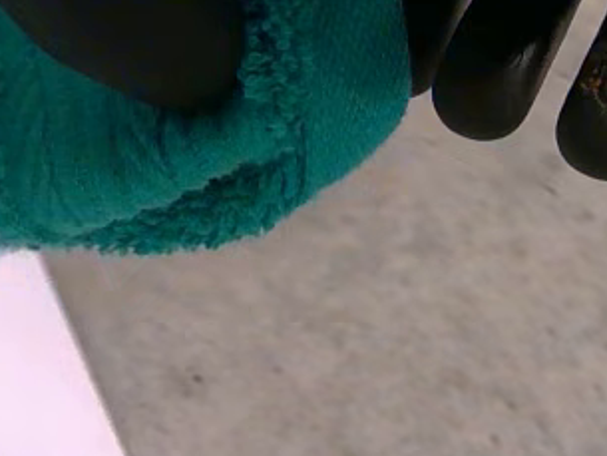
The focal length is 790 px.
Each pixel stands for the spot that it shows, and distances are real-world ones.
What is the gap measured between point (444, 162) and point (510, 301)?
0.381 ft

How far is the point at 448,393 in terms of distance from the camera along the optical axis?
587 mm

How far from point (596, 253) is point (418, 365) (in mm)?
155

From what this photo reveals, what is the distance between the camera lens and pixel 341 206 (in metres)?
0.619

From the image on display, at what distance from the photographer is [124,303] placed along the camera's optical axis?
66.1 cm

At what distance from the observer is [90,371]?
0.662 meters

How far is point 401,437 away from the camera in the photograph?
1.952ft

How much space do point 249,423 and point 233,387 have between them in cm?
3.0

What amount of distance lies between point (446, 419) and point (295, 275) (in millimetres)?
157

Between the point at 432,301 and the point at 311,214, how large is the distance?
11.7 cm

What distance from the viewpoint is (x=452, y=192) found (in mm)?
597

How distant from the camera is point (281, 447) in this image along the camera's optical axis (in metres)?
0.618

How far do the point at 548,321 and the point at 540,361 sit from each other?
2.9cm

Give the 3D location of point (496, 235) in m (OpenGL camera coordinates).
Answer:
(0.146, -0.006, -0.586)

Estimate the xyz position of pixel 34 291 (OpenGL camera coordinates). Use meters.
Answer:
(-0.211, -0.049, -0.647)

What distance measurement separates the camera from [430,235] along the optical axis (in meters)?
0.599

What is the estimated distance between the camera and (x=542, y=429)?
56.8cm

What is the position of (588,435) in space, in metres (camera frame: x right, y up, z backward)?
(0.204, -0.148, -0.559)
